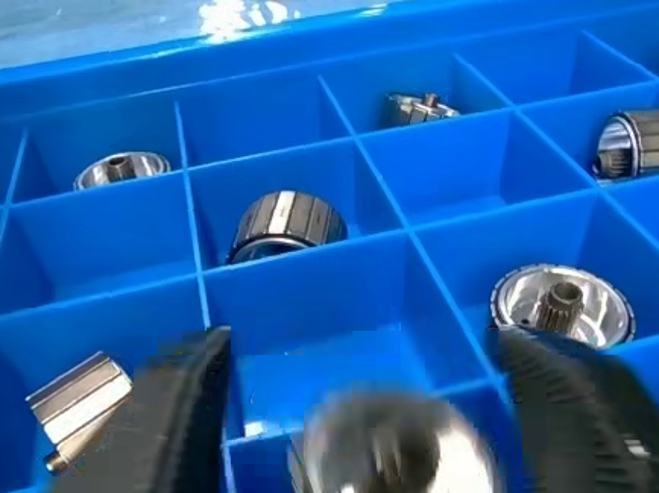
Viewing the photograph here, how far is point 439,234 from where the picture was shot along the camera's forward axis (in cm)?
16.1

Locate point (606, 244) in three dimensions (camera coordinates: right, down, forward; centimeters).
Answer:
(7.6, 0.0, 16.6)

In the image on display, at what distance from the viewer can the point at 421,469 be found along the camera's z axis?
8.5cm

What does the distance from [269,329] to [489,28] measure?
0.14 m

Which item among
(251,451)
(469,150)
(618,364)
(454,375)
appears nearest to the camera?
(618,364)

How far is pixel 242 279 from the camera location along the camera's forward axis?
14.9 cm

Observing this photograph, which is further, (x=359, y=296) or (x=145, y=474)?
(x=359, y=296)

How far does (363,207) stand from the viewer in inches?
7.54

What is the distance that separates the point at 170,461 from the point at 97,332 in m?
0.09

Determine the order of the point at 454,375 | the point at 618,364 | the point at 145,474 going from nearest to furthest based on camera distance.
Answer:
the point at 145,474 → the point at 618,364 → the point at 454,375

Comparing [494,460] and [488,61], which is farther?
[488,61]

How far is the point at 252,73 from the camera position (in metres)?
0.21

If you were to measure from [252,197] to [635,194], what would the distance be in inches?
4.35

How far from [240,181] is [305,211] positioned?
0.03 meters

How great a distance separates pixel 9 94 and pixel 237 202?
8.5cm

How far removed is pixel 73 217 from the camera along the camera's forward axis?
174 mm

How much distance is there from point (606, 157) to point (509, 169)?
3.2 centimetres

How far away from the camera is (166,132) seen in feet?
0.70

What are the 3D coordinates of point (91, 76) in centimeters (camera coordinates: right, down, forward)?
(-8.0, -5.7, 19.8)

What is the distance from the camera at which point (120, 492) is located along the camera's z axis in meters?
0.06

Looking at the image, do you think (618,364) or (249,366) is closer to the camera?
(618,364)

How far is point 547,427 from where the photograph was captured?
3.44 inches

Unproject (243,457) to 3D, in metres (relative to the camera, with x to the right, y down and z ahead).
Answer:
(-0.016, 0.040, 0.108)
